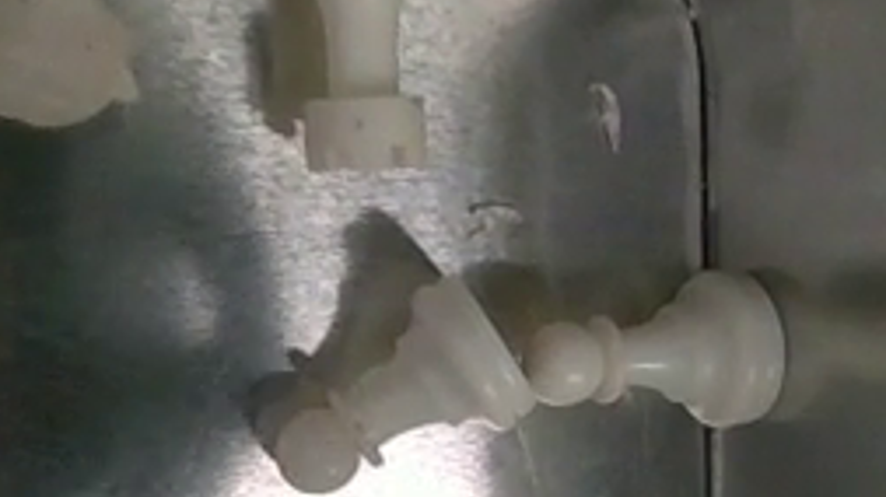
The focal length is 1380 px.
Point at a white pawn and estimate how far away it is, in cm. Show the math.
Position in the image: (716, 355)
Edges: (530, 350), (782, 350)
Span in pixels = 782 − 530 = 252 px
Actual span ≈ 2.4 cm
Distance from the camera = focal length × actual span / span in pixels = 1380 × 2.4 / 252 = 13.1 cm
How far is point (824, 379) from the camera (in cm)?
12.9
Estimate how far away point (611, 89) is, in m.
0.141
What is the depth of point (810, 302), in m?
0.129
